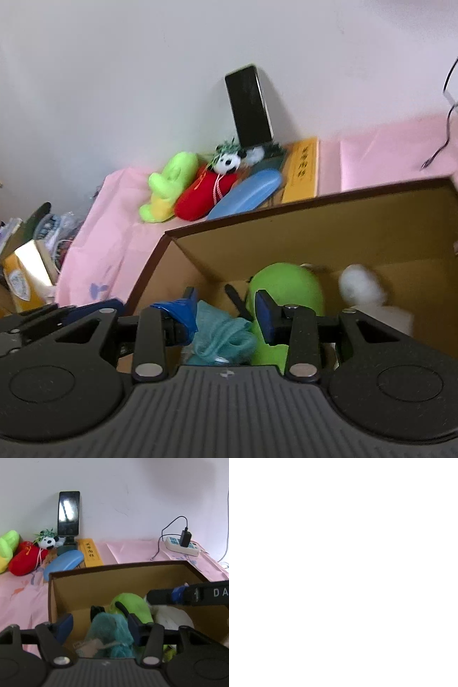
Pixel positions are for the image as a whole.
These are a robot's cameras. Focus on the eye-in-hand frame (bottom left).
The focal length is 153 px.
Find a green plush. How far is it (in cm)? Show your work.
Pixel: (131, 603)
Edge pixels: (112, 600), (150, 612)
Size in pixels = √((150 − 112)² + (612 − 600)²) = 40 px
Actual size ≈ 7.3 cm
Depth = focal length × actual size / size in pixels = 153 × 7.3 / 40 = 27.9 cm
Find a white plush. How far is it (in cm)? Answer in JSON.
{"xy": [169, 616], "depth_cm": 27.8}
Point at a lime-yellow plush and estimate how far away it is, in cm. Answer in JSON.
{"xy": [0, 553], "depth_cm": 34.9}
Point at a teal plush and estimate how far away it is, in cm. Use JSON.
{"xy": [111, 631], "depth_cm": 19.7}
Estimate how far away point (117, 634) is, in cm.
19.4
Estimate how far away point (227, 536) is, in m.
0.816
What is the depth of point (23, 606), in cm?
31.4
